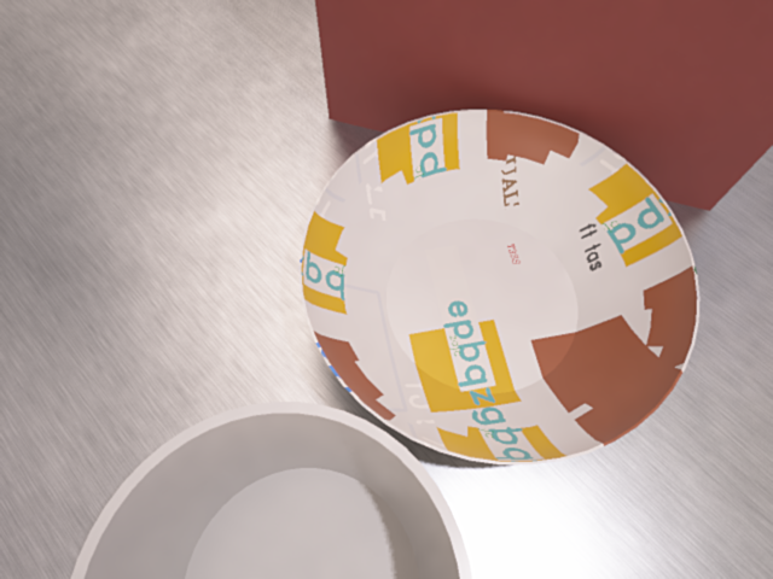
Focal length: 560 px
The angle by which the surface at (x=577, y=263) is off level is 40 deg.
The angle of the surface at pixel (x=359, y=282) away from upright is 47 deg.
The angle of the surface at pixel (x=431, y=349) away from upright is 90 deg.
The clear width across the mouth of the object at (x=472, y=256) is 17 cm.
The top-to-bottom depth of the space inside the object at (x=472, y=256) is 4 cm.
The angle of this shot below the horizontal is 64 deg.
